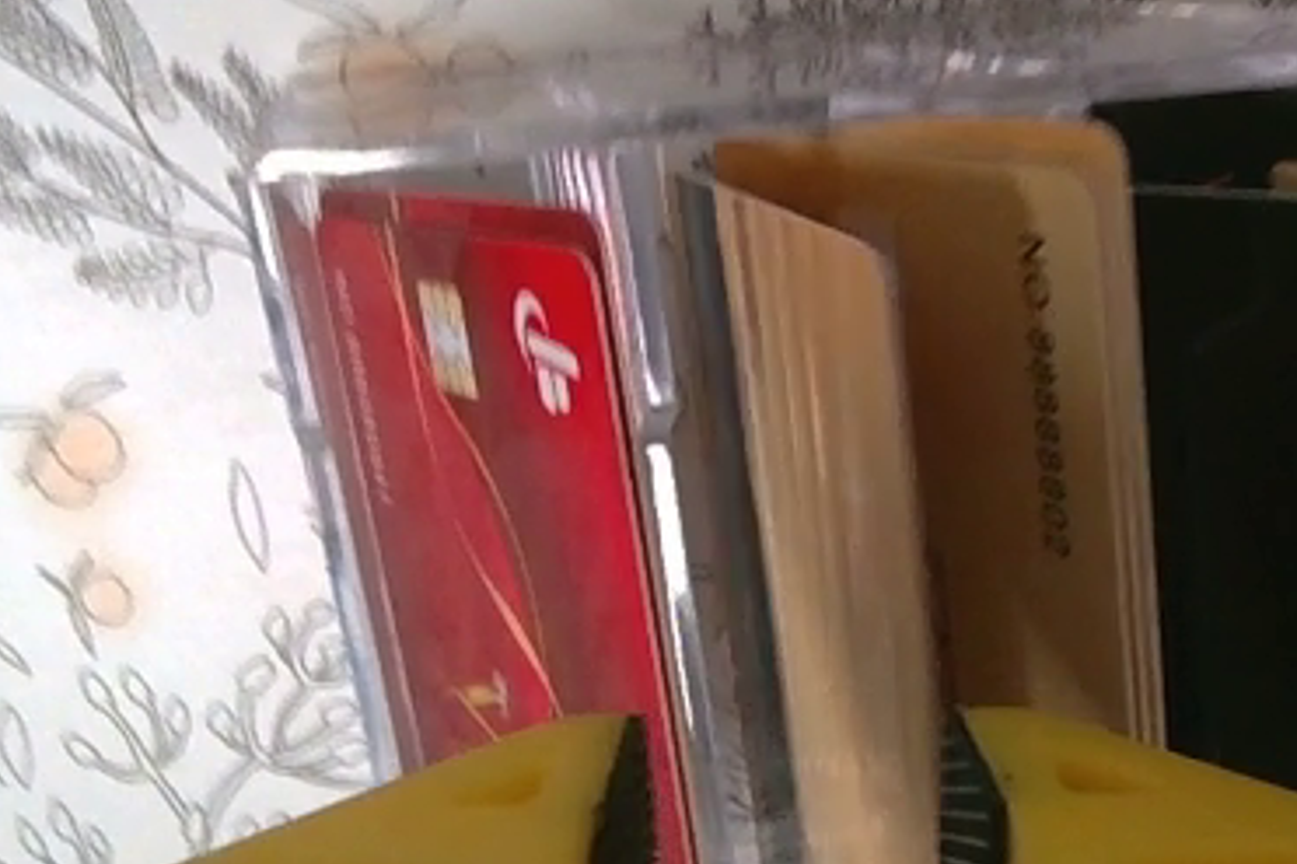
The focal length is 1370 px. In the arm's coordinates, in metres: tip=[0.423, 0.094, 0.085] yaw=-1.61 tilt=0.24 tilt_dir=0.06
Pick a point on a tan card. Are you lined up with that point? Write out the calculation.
Tan card: at (826, 501)
Going straight down, the gripper lands at: (802, 668)
Offset right in the picture ≈ 0.002 m
Offset up in the picture ≈ 0.015 m
Picture right, in the arm's axes = (cos(yaw), sin(yaw)) = (cos(-1.61), sin(-1.61)) = (-0.039, -0.999)
Picture up, in the arm's axes = (-sin(yaw), cos(yaw)) = (0.999, -0.039)
Move = offset right × picture right + offset up × picture up = 0.002 × (-0.039, -0.999) + 0.015 × (0.999, -0.039) = (0.015, -0.003) m
Target = tip + move = (0.423, 0.094) + (0.015, -0.003) = (0.438, 0.091) m
Length of the move = √(0.015² + (-0.003)²) = 0.015 m
Lined up (within 0.02 m)? 0.015 < 0.02, so yes
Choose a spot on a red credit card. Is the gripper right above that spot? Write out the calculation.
Red credit card: at (477, 466)
Going straight down, the gripper lands at: (802, 668)
Offset right in the picture ≈ -0.032 m
Offset up in the picture ≈ 0.007 m
Picture right, in the arm's axes = (cos(yaw), sin(yaw)) = (cos(-1.61), sin(-1.61)) = (-0.039, -0.999)
Picture up, in the arm's axes = (-sin(yaw), cos(yaw)) = (0.999, -0.039)
Move = offset right × picture right + offset up × picture up = -0.032 × (-0.039, -0.999) + 0.007 × (0.999, -0.039) = (0.008, 0.032) m
Target = tip + move = (0.423, 0.094) + (0.008, 0.032) = (0.431, 0.126) m
Length of the move = √(0.008² + 0.032²) = 0.033 m
Lined up (within 0.02 m)? 0.033 ≥ 0.02, so no
